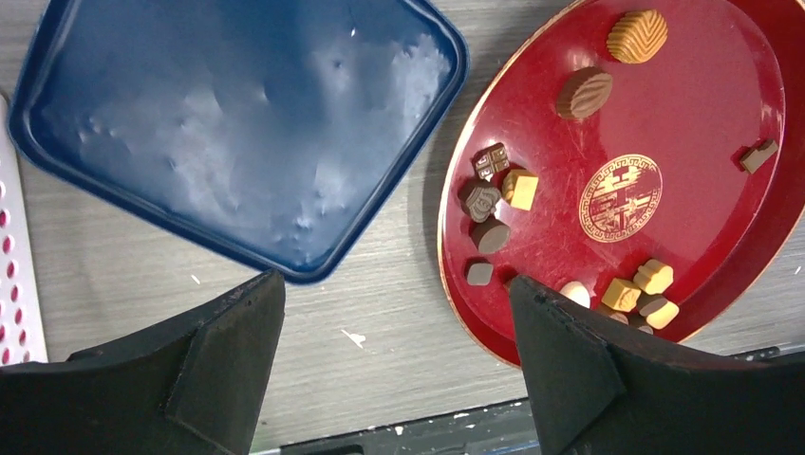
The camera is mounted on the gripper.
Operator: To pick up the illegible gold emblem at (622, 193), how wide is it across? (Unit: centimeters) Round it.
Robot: 7
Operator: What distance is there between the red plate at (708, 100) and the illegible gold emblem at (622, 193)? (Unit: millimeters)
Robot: 87
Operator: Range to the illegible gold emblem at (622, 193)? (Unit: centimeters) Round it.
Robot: 31
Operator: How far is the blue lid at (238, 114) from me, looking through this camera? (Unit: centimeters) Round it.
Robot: 23
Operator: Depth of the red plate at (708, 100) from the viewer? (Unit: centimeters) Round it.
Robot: 29
